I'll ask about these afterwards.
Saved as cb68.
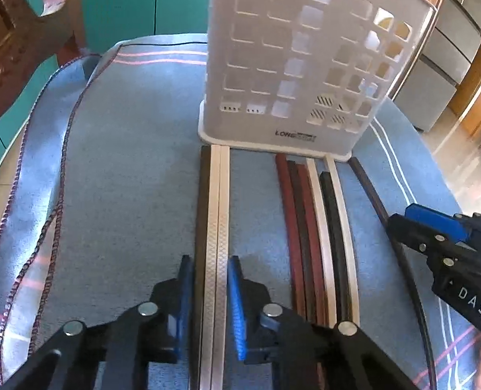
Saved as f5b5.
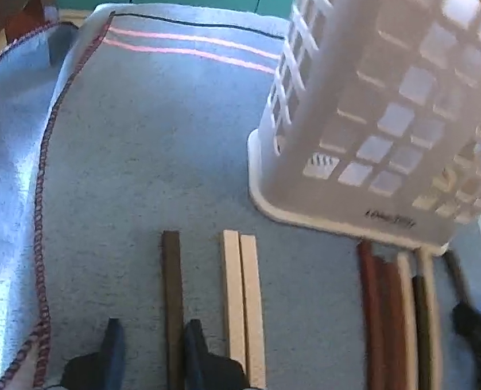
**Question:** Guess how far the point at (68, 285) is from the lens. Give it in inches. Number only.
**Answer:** 4.1

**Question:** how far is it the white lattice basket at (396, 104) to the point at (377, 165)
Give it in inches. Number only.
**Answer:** 1.2

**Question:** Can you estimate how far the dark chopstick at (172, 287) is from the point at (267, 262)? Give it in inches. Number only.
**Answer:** 1.7

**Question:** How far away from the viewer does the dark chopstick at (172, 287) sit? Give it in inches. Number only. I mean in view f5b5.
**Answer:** 4.8

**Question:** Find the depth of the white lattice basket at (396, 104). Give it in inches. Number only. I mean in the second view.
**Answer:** 4.5

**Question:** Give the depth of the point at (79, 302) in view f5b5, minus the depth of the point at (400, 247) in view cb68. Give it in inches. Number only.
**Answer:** -1.9

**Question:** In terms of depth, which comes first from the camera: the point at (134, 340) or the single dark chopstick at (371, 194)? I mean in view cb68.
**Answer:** point at (134, 340)

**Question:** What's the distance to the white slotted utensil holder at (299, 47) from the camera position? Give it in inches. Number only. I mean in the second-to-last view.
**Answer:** 4.6

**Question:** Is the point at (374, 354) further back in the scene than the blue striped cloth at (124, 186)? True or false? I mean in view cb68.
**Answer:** False

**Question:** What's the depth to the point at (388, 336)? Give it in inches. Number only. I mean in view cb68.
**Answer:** 4.4

